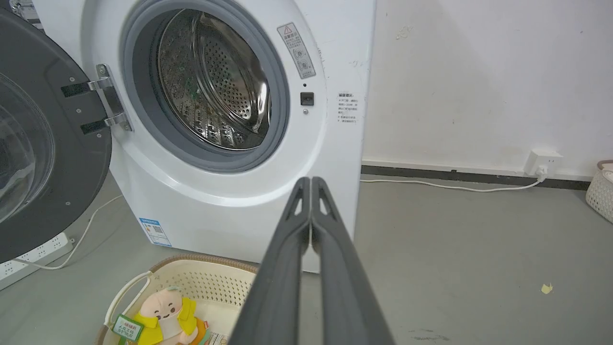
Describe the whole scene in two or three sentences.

A white front-loading washing machine stands on a grey floor against a white wall, with its round door open and its metal drum empty. In front of it is a cream basket holding a doll in yellow and some other small items. Dark gripper fingers reach into the view from the bottom, and a white cable runs along the wall to a plug on the right.

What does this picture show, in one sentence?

It shows a gripper in front of an open white washing machine, with a basket containing a doll on the floor nearby.

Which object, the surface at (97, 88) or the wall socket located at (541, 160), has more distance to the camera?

the wall socket located at (541, 160)

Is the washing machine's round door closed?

No, it is open.

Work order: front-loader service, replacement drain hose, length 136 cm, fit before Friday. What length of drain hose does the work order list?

136 cm

